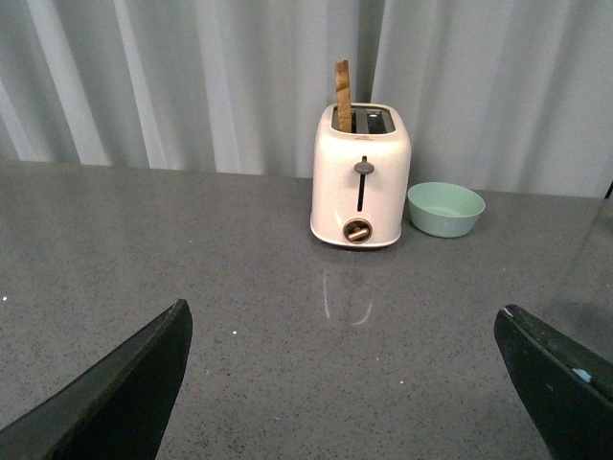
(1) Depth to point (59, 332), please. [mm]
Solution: About 419 millimeters.
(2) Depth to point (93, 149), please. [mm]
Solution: About 808 millimeters.
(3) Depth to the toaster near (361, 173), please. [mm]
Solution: About 472 millimeters.
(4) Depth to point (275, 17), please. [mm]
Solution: About 646 millimeters.
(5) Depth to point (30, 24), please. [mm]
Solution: About 700 millimeters.
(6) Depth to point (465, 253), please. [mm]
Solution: About 561 millimeters.
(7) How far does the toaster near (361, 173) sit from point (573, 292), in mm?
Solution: Close to 315 millimeters.
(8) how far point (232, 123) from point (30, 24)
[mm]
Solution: Looks like 410 millimeters.
